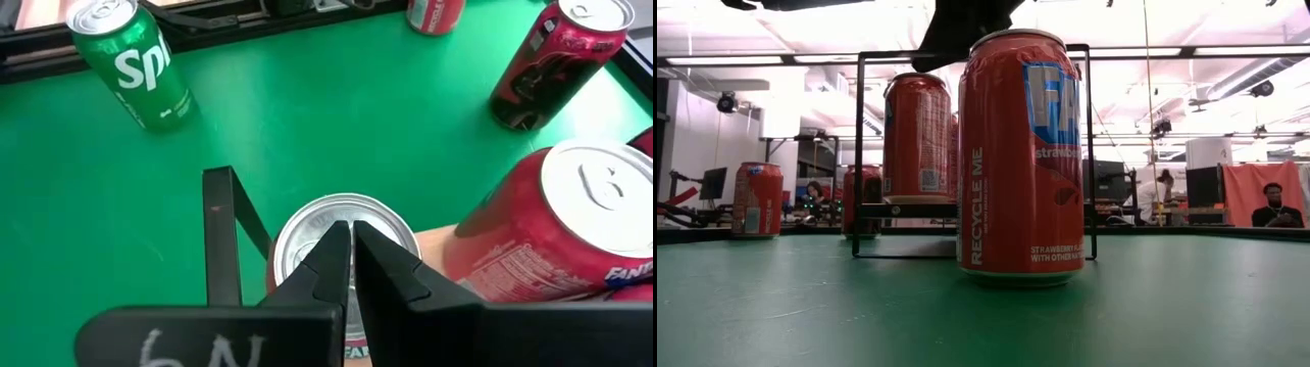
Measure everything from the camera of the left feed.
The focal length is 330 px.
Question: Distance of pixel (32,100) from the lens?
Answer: About 15 in.

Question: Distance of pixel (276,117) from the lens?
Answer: About 14 in.

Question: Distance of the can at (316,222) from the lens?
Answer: About 5 in.

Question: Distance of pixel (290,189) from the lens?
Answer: About 13 in.

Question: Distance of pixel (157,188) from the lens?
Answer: About 13 in.

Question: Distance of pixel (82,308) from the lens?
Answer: About 11 in.

